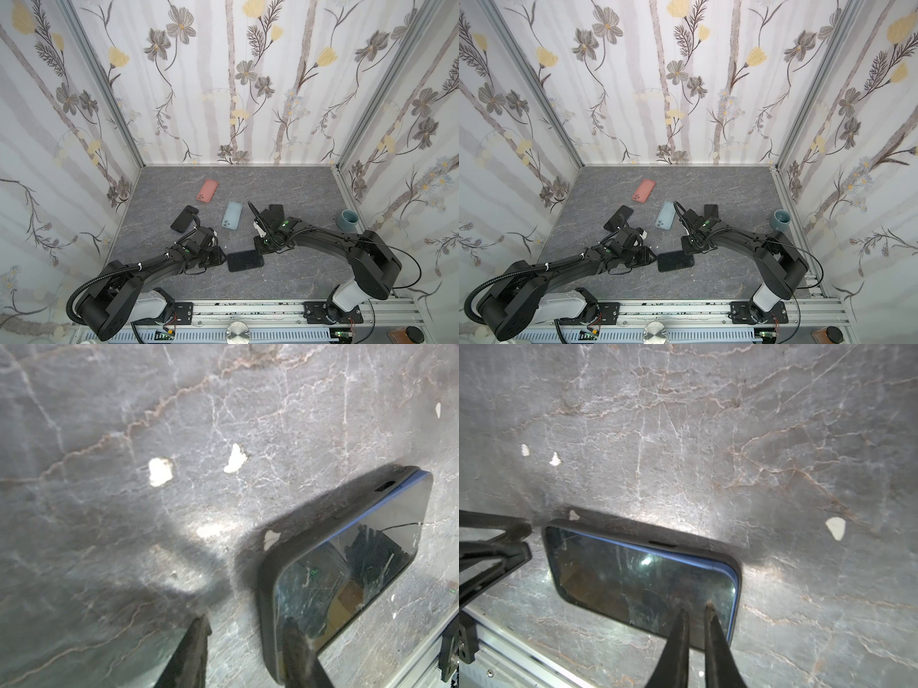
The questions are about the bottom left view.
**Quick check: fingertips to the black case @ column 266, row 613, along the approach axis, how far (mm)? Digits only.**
14

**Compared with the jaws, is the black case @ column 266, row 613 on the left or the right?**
right

